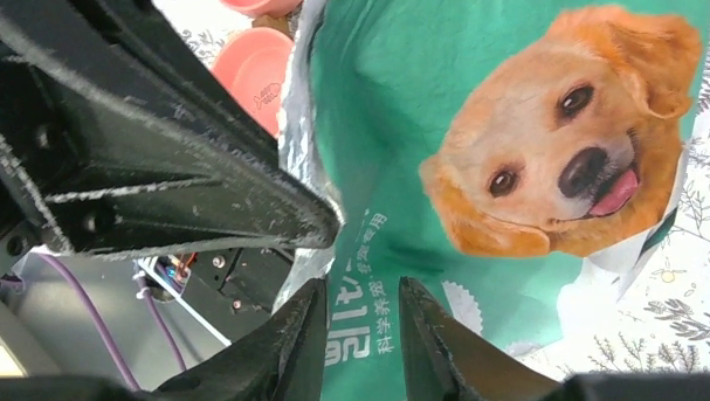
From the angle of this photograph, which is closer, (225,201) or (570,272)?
(225,201)

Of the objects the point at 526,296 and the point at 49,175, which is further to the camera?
the point at 526,296

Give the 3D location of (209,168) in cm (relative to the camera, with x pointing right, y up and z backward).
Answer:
(-4.0, 0.9, -14.0)

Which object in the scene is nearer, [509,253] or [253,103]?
[509,253]

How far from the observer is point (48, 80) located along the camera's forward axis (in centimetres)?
13.6

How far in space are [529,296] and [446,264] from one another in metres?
0.05

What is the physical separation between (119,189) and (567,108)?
0.15 m

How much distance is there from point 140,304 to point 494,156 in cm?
59.8

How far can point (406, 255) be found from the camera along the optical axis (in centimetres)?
19.5

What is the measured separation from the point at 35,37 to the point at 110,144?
3.5 cm

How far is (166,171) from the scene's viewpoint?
0.474 ft

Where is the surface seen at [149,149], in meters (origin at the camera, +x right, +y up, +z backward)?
(-0.057, 0.014, -0.142)

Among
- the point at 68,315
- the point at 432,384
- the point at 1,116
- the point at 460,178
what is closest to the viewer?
the point at 432,384

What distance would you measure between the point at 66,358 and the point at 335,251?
727mm

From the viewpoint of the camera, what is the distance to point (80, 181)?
0.478ft

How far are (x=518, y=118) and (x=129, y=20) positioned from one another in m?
0.12

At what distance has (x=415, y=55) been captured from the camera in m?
0.15

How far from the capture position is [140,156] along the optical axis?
0.14m

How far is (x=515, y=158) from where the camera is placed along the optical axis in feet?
0.61

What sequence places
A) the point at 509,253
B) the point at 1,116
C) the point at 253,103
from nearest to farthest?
the point at 1,116, the point at 509,253, the point at 253,103

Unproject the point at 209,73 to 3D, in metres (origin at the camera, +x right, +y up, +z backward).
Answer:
(-0.041, 0.036, -0.146)

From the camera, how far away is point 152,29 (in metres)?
0.14

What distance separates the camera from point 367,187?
0.17 metres
